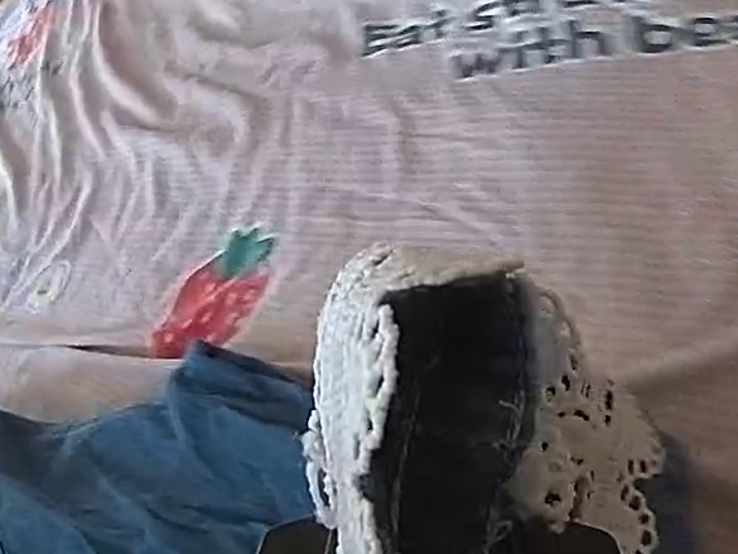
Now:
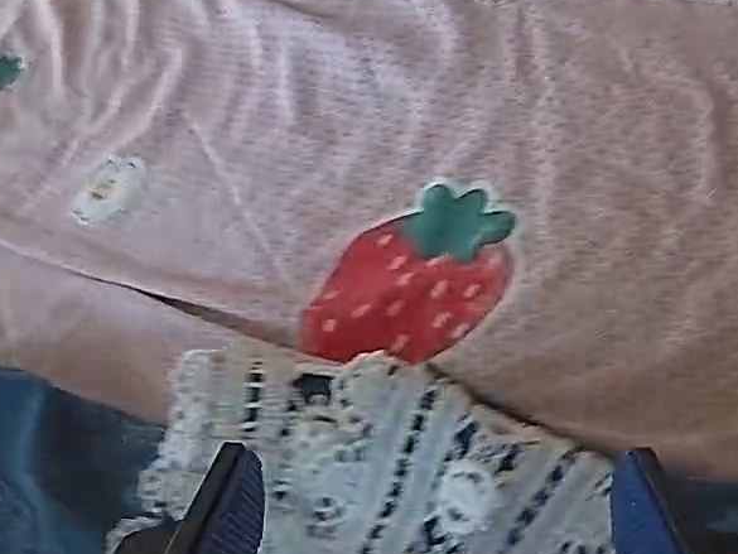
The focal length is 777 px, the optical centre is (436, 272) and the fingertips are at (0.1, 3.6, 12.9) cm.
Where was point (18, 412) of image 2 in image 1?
out of view
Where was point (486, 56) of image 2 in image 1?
[264, 133]
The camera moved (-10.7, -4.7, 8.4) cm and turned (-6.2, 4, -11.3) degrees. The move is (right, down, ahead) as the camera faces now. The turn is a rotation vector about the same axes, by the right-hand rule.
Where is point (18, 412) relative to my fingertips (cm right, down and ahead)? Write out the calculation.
Match in image 1: out of view, so can't triangulate
Estimated depth ~ 21.2 cm
Right of the camera ~ -12.9 cm
Down from the camera ~ 4.3 cm
From the fingertips = (right, down, depth) - fingertips = (-12.9, 4.3, 21.2) - (0.1, 3.6, 12.9) = (-13.0, 0.7, 8.3) cm
Between the fingers? no
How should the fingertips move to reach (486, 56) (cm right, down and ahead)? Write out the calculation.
Match in image 1: (264, 133)
Lens distortion: small
With the camera's turn undone = (264, 133) rotated by (6.2, -4, 11.3) degrees = (241, 3)
Shift in x = 241 - 486 = -245 px
Pixels from centre = 241 - 436 = -195 px
Depth = (focal length * move right - pixels from centre * move ahead) / shift = (777 * (-10.7) - (-195) * 8.4) / (-245) = (-8313.9 - (-1638)) / (-245) = -6675.9 / (-245) = 27.2 cm
Right of the camera ~ 1.8 cm
Down from the camera ~ -7.8 cm
From the fingertips = (right, down, depth) - fingertips = (1.8, -7.8, 27.2) - (0.1, 3.6, 12.9) = (1.7, -11.4, 14.3) cm
Between the fingers? no
